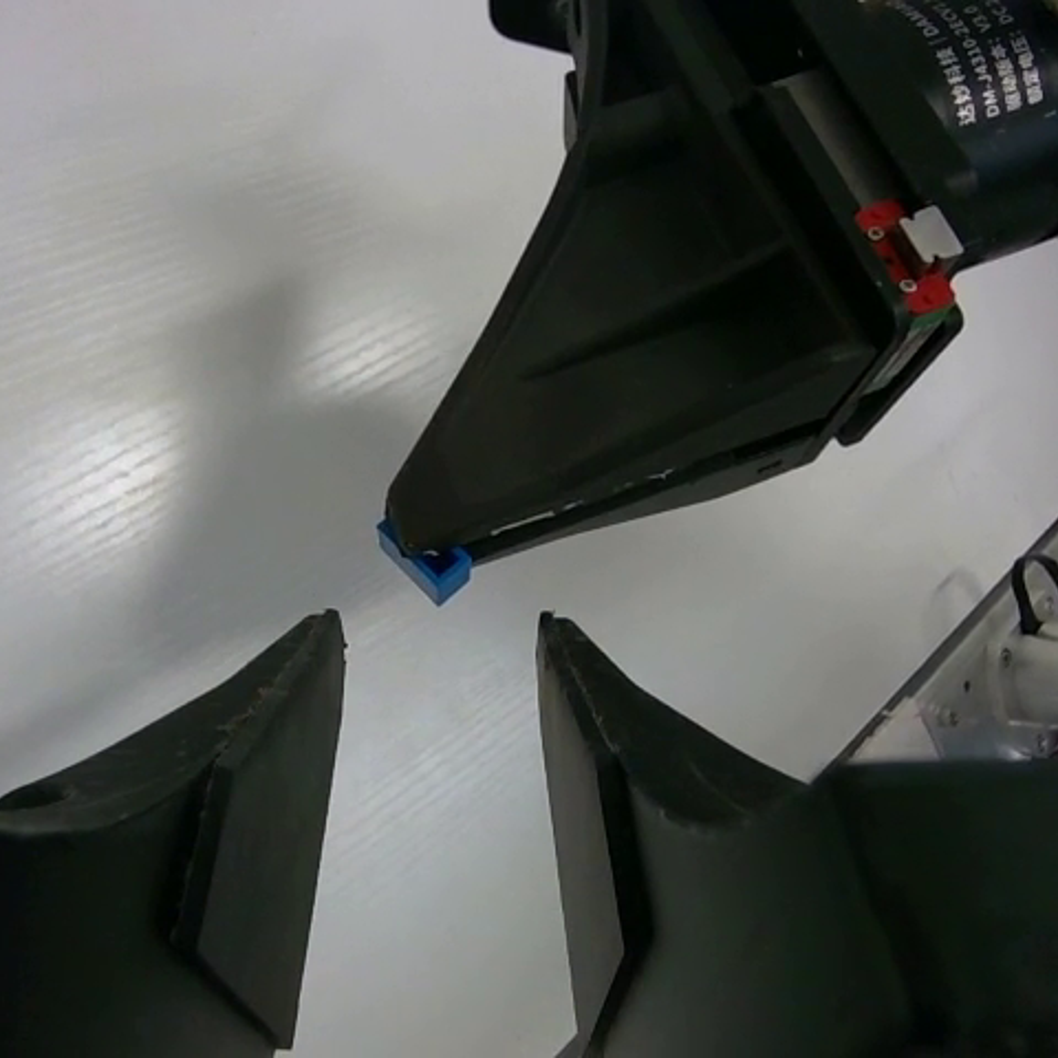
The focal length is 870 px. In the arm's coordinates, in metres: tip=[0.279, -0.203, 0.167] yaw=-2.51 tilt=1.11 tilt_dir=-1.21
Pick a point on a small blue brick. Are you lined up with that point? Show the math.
Small blue brick: at (424, 574)
Spot straight below the gripper: (220, 656)
Error right in the image ≈ -0.002 m
Error up in the image ≈ 0.010 m
Image right, in the arm's axes = (cos(yaw), sin(yaw)) = (cos(-2.51), sin(-2.51)) = (-0.807, -0.590)
Image up, in the arm's axes = (-sin(yaw), cos(yaw)) = (0.590, -0.807)
Move = error right · image right + error up · image up = -0.002 · (-0.807, -0.590) + 0.010 · (0.590, -0.807) = (0.008, -0.007) m
Target = tip + move = (0.279, -0.203) + (0.008, -0.007) = (0.287, -0.210) m
Distance to move = √(0.008² + (-0.007)²) = 0.011 m
Lined up (within 0.02 m)? 0.011 < 0.02, so yes
